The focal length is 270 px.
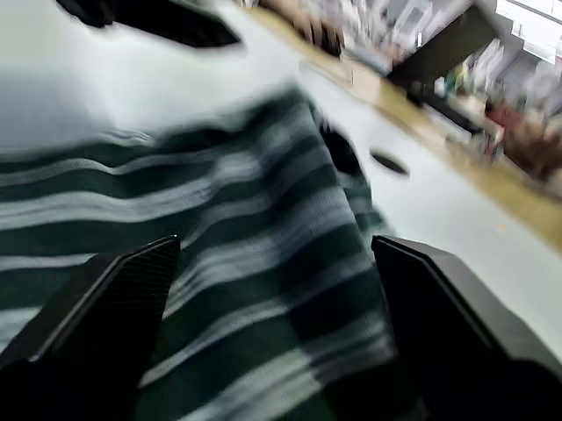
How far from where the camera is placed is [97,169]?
13.0cm

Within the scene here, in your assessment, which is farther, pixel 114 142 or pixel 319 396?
pixel 114 142

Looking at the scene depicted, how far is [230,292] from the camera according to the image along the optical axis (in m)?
0.101

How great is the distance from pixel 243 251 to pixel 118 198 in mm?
64

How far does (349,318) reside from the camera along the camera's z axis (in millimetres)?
94

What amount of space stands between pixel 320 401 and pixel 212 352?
0.038 meters

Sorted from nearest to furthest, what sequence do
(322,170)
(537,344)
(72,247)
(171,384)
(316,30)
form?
(537,344)
(171,384)
(72,247)
(322,170)
(316,30)

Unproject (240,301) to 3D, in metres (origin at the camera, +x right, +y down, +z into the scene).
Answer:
(-0.014, 0.028, 0.099)

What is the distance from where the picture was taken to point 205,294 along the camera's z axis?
9.9 centimetres

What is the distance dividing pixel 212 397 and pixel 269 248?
2.31 inches

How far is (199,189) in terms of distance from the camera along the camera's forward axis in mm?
136

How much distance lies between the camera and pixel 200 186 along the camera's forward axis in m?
0.137

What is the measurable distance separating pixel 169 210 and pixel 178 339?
0.199 feet

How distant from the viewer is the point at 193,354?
87 millimetres

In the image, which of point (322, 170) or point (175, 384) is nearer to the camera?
point (175, 384)

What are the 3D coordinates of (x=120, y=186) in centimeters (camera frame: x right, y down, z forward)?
(-7.6, -2.0, 12.8)

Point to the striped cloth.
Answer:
(254,237)

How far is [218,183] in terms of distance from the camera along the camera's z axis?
13.9 cm
